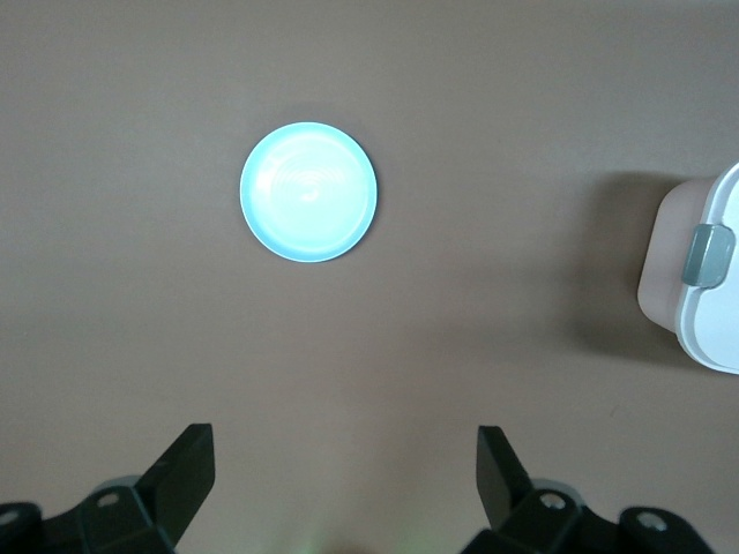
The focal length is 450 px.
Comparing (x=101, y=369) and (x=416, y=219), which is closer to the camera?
(x=416, y=219)

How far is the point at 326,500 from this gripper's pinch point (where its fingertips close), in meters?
0.595

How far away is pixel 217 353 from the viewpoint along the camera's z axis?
657mm

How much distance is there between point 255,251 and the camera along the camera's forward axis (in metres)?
0.630

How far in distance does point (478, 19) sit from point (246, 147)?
1.139ft

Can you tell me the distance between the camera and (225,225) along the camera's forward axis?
626 millimetres

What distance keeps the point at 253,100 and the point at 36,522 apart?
585 millimetres

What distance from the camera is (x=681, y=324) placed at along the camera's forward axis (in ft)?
1.563

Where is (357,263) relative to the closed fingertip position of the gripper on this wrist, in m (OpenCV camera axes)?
(-0.012, -0.088, 0.464)

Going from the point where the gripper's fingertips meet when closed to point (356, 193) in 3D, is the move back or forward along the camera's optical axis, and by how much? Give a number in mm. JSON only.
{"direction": "forward", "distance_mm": 439}

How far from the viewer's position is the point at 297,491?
27.05 inches

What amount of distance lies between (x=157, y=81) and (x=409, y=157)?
1.166 feet

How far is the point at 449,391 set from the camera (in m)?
0.652

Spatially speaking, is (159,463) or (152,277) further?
(152,277)

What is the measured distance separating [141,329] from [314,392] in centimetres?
27.2

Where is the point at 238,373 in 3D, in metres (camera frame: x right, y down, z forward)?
(-0.199, 0.135, 0.661)

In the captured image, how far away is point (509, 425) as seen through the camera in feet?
2.155

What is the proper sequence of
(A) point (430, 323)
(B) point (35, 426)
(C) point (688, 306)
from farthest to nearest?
1. (B) point (35, 426)
2. (A) point (430, 323)
3. (C) point (688, 306)

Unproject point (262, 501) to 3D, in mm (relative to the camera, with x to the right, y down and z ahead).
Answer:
(-172, 342, 692)

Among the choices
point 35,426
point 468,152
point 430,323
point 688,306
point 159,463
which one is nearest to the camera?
point 159,463

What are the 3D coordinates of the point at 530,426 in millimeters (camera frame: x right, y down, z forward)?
(232, 213, 656)

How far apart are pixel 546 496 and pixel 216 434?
663 millimetres

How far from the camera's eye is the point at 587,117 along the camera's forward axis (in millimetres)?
586

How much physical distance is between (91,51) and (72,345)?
0.417 metres

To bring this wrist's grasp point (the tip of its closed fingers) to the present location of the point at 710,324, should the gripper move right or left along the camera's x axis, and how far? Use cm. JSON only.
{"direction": "right", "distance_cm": 36.6}

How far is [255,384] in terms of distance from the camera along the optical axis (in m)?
0.662

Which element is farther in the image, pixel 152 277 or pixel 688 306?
pixel 152 277
